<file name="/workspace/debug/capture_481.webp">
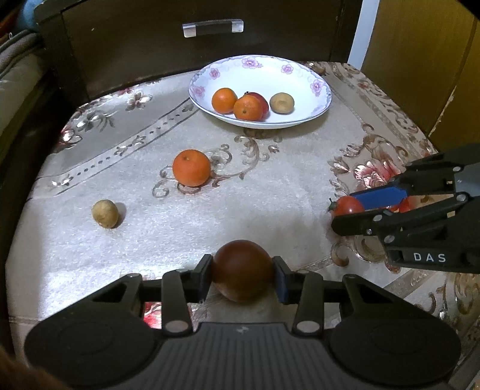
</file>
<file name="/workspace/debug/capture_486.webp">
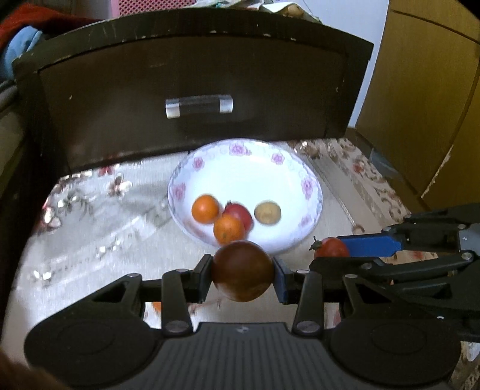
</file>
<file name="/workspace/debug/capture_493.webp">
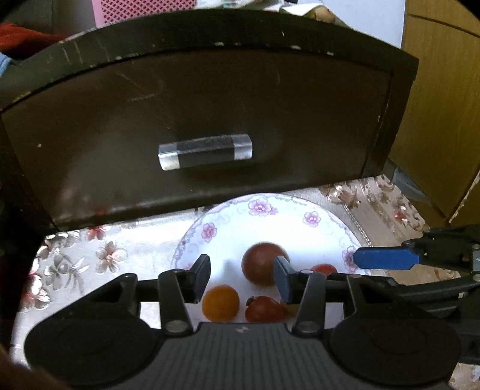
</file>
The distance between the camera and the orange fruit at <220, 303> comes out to 6 in.
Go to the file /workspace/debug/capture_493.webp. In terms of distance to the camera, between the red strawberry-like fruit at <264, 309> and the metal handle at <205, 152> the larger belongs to the metal handle.
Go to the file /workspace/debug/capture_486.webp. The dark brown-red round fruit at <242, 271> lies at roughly 5 in from the camera.
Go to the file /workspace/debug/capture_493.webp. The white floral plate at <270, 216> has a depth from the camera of 10 in.
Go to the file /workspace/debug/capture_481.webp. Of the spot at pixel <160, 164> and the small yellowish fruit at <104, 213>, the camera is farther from the spot at pixel <160, 164>.
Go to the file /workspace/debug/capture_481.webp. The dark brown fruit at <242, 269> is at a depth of 5 in.
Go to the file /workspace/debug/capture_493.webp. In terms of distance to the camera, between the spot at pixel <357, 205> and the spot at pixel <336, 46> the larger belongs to the spot at pixel <357, 205>.
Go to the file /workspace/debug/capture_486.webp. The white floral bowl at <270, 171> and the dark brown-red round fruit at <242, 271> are 8 in apart.
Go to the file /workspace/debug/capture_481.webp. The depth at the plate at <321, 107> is 9 in.
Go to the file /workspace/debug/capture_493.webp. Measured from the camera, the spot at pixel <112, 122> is 7 in away.
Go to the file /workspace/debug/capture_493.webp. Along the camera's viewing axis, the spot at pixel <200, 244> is 9 in out.
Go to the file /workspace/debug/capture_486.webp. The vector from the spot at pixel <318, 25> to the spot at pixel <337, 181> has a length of 9 in.
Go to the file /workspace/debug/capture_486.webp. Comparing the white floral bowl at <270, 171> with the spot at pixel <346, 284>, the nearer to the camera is the spot at pixel <346, 284>.
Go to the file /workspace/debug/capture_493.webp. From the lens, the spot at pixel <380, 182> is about 12 in away.
